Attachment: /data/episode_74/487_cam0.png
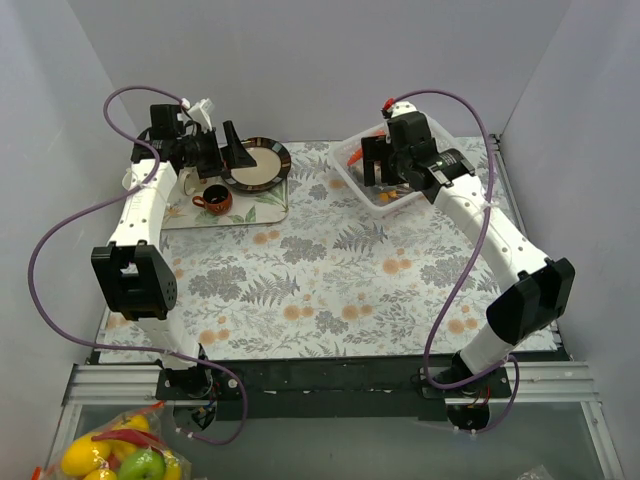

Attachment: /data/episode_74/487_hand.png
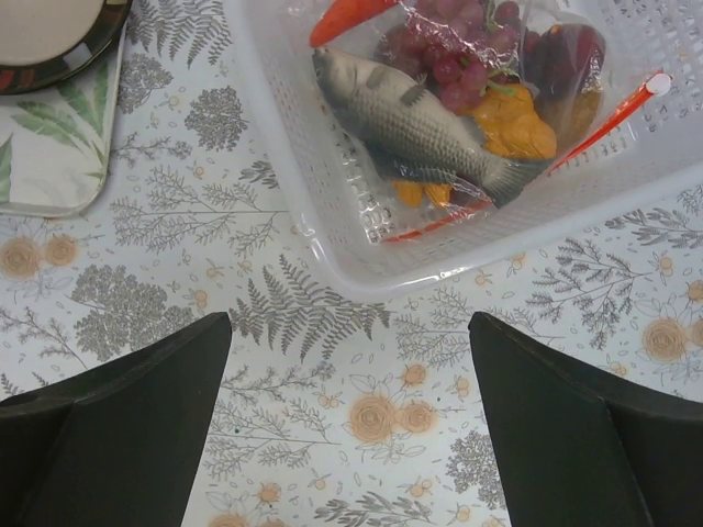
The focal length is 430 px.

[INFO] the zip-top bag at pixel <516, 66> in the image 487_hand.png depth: 30.5 centimetres
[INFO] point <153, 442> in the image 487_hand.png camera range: 9.4 centimetres
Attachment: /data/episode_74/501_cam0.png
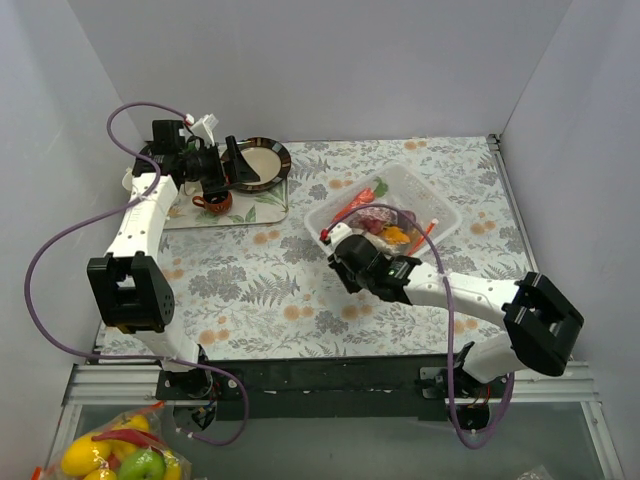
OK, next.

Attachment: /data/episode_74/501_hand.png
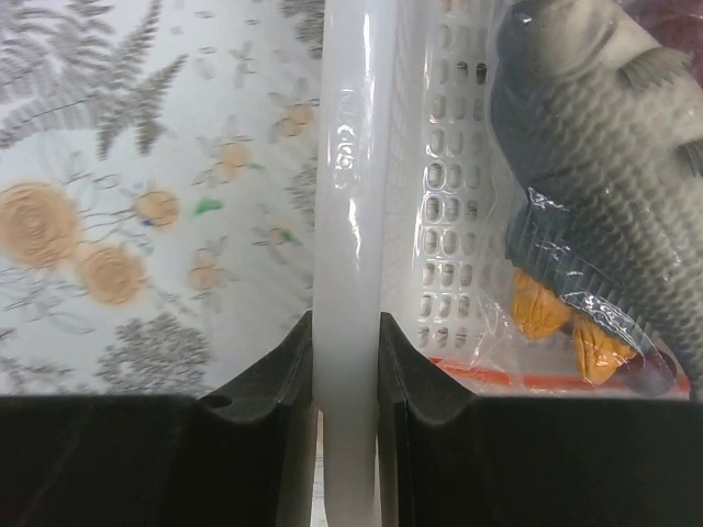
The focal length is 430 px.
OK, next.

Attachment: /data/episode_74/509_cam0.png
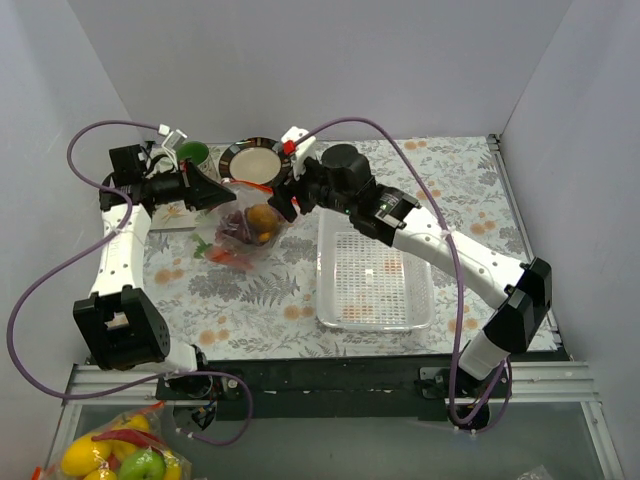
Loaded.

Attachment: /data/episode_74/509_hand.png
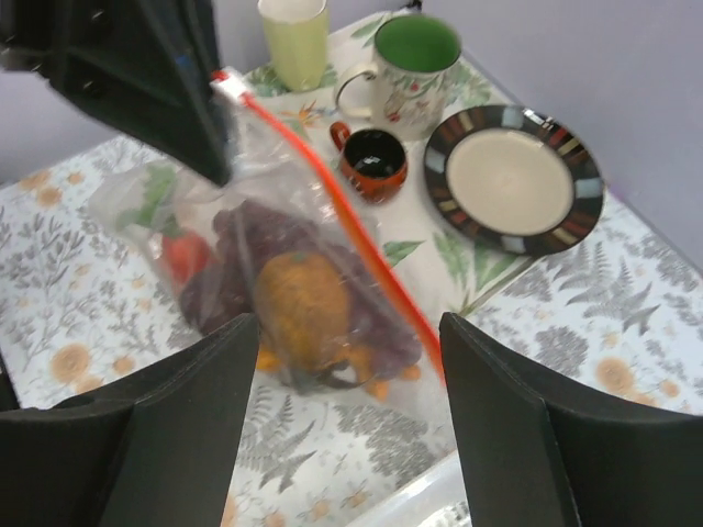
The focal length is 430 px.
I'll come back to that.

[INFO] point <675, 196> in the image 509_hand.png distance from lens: 50.2 centimetres
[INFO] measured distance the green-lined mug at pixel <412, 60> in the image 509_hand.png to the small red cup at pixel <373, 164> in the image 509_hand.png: 13.9 centimetres
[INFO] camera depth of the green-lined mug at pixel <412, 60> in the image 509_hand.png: 53.0 centimetres
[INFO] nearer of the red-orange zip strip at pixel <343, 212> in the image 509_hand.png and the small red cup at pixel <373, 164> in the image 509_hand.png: The red-orange zip strip
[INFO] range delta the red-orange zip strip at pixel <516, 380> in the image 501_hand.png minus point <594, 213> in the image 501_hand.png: 7.0 centimetres
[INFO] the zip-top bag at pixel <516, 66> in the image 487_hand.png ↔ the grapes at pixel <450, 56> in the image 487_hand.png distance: 4.7 centimetres
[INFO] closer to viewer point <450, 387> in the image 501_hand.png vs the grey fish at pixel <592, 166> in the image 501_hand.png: Point <450, 387> in the image 501_hand.png
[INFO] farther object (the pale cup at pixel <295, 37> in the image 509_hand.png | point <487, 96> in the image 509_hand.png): Point <487, 96> in the image 509_hand.png
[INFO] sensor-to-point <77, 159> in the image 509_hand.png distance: 55.6 centimetres
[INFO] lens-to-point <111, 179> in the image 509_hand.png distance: 54.1 centimetres
